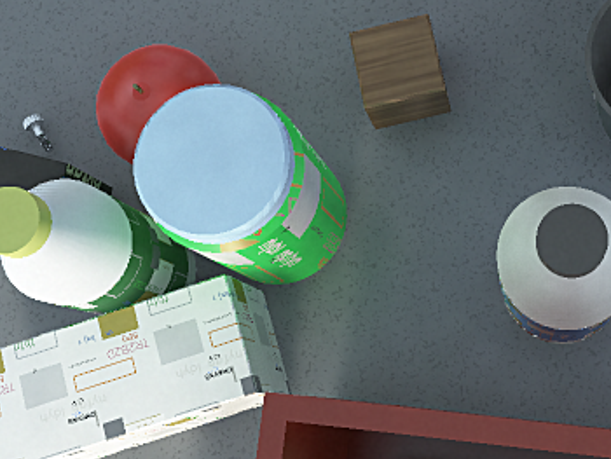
The image puts the bottle at (81, 246) at a depth of 50.7 cm.
The spot at pixel (391, 133) and the spot at pixel (599, 309) differ in depth, and the closer of them is the spot at pixel (599, 309).
By my estimate, the spot at pixel (175, 234) is 51.1 cm from the camera.
The image puts the box at (123, 379) at a depth of 55.5 cm.
The spot at pixel (0, 166) lies at roughly 60.6 cm from the camera.
Along the camera's viewing axis, the spot at pixel (245, 302) is 57.8 cm out.
Between the bottle at (81, 246) and the spot at pixel (0, 166), the distance is 12.5 cm.
